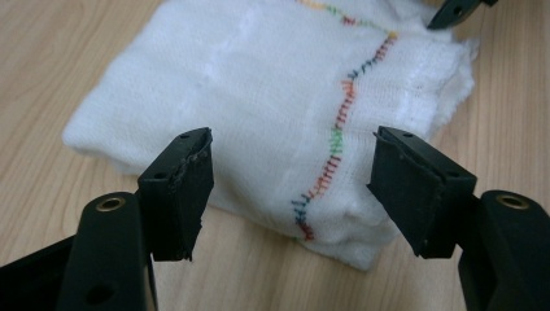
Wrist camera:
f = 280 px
Any cloth in view? Write 1 for yes and 0 for no.
Answer: 1
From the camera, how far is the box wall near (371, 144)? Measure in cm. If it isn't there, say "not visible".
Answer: not visible
For this image, determine the depth of the spot at pixel (228, 136). Measure in cm.
Answer: about 10.8 centimetres
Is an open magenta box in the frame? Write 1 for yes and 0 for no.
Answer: 0
